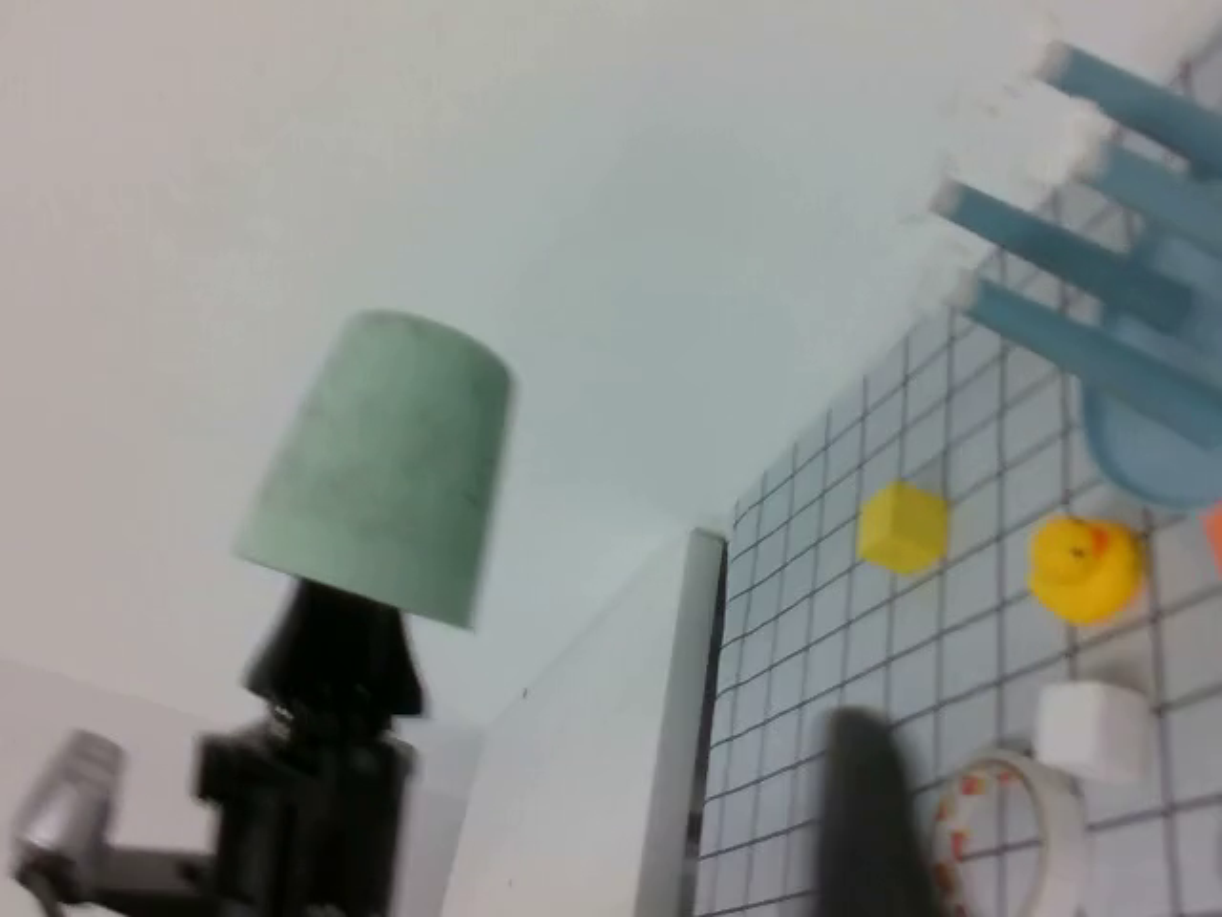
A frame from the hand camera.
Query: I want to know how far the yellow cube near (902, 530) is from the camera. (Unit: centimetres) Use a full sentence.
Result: The depth of the yellow cube near (902, 530) is 59.6 centimetres.
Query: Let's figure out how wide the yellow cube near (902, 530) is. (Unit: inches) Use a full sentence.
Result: The real-world width of the yellow cube near (902, 530) is close to 1.9 inches.
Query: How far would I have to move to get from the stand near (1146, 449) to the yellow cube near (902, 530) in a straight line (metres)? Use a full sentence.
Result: The yellow cube near (902, 530) lies at a distance from the stand near (1146, 449) of about 0.143 metres.
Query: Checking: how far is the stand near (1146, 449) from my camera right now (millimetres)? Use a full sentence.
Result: From where the picture was taken, the stand near (1146, 449) is about 475 millimetres away.
